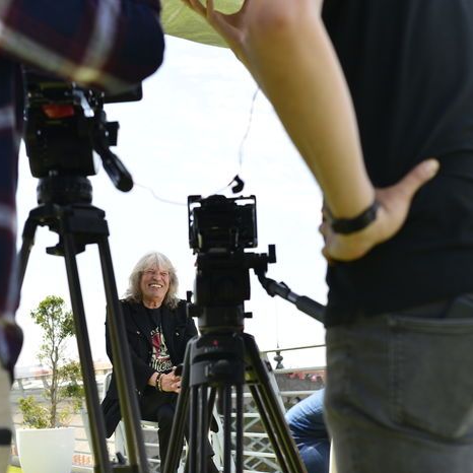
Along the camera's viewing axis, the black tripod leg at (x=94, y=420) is 2.82 meters out.
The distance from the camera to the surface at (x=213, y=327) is 3.49 meters.
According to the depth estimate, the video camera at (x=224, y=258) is 3.52 meters from the camera.
